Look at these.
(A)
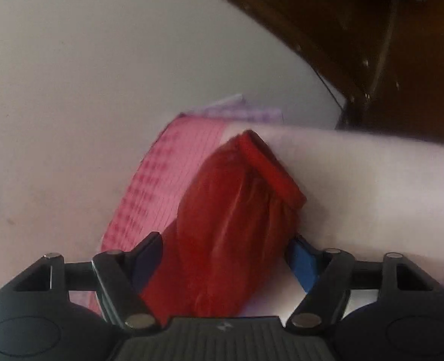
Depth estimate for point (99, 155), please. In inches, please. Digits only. 20.4
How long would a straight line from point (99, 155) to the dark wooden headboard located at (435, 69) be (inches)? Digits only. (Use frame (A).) 35.1
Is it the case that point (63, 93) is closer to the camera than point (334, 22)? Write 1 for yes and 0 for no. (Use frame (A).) 1
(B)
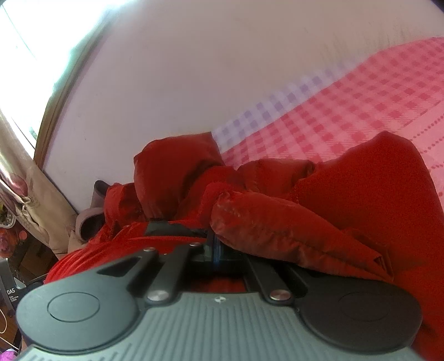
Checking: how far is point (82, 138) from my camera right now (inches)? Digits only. 17.9
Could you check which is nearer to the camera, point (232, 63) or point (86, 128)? point (232, 63)
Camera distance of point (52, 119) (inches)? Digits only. 16.9
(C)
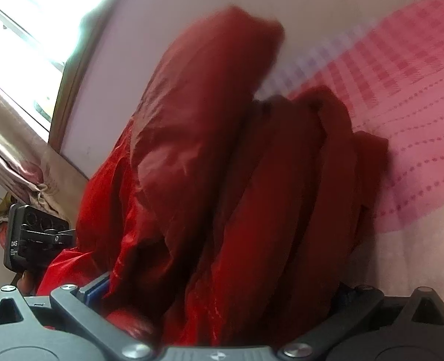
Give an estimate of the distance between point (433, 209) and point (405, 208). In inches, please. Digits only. 0.7
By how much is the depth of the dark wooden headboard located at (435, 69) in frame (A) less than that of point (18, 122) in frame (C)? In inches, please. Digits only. 9.8
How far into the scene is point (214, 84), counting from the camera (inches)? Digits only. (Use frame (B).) 12.7
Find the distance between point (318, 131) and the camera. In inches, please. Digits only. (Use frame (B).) 8.7
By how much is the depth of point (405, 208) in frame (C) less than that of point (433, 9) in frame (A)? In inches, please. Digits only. 19.6
